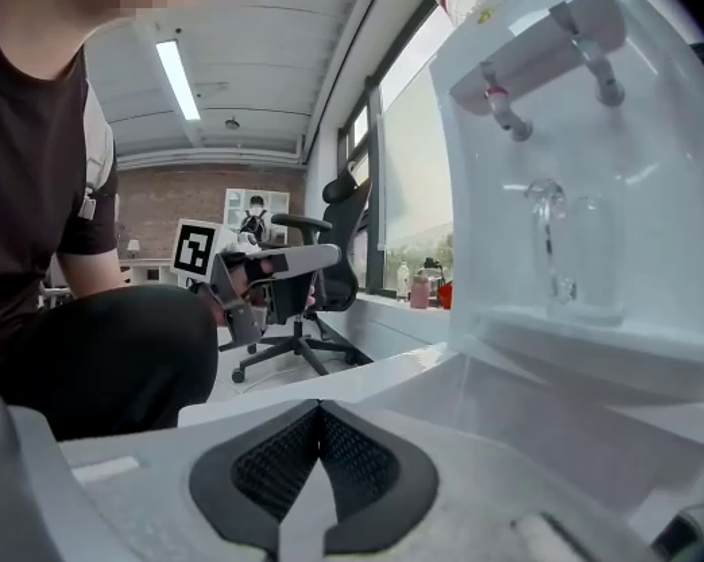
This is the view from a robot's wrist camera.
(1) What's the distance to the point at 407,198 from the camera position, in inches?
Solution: 54.3 inches
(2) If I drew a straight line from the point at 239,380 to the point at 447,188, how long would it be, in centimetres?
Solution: 141.6 centimetres
